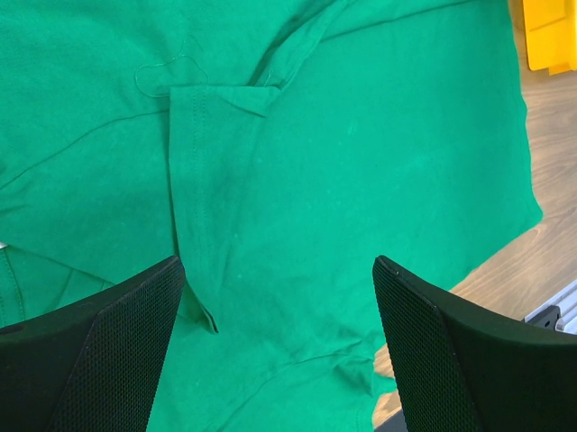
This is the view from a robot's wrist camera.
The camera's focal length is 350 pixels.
> Work out which of the surface at (215, 267) and the surface at (41, 203) is closer to the camera.
The surface at (41, 203)
> Need the farther of the surface at (274, 372) and the surface at (137, 175) from the camera.
The surface at (274, 372)
> Which is farther away in this picture, the surface at (36, 327) or the surface at (543, 184)?
The surface at (543, 184)
